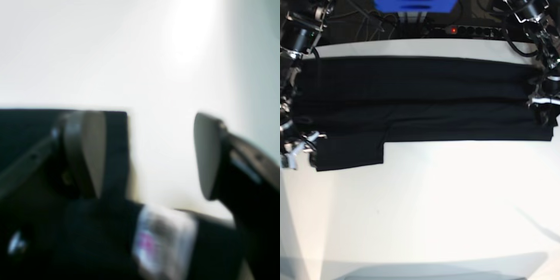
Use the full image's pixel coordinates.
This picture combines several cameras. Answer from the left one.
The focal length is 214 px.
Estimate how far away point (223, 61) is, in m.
0.244
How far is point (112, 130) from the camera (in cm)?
19.3
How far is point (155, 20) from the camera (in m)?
0.264
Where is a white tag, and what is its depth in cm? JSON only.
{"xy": [164, 237], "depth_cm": 15.6}
